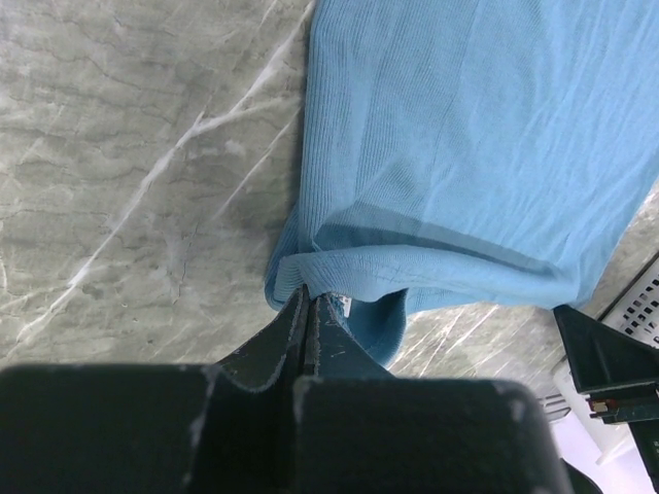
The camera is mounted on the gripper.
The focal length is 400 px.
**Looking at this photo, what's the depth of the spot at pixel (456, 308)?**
30.8 cm

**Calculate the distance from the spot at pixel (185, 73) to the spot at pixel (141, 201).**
4.8 cm

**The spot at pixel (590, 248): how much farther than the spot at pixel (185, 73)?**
23.3 cm

